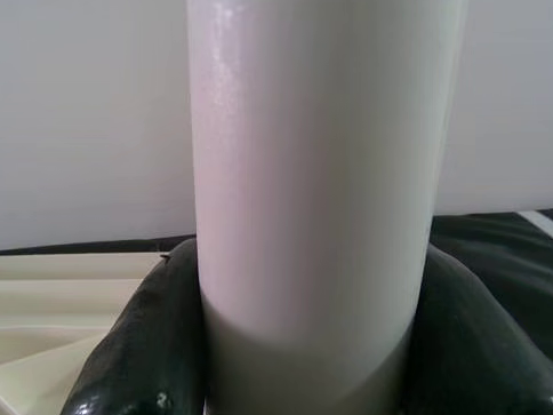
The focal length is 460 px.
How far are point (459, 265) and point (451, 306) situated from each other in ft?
0.035

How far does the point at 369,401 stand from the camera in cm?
6.7

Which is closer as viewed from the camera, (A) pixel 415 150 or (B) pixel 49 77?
(A) pixel 415 150

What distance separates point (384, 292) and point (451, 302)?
0.037 feet

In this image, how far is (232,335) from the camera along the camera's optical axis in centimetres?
6.6

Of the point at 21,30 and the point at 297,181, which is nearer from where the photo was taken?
the point at 297,181

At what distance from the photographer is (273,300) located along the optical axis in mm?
60

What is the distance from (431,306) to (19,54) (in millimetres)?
514

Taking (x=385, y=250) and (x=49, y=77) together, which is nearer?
(x=385, y=250)

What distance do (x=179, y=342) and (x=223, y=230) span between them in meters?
0.016

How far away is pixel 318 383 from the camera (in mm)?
64

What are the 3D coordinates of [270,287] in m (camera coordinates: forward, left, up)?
(0.060, 0.001, -0.010)

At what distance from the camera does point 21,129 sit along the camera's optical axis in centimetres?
48.0

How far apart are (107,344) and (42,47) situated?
0.488 metres

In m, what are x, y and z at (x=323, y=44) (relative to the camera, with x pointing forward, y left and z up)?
(0.054, -0.005, 0.019)

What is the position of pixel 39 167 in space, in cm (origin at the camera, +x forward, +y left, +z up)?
(49.0, 25.7, 4.3)

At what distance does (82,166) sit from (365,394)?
48.3 cm

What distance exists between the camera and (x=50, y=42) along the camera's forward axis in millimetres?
458

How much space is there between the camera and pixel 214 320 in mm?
68

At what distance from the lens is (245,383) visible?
0.067 metres

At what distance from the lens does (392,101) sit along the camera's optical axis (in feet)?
0.184
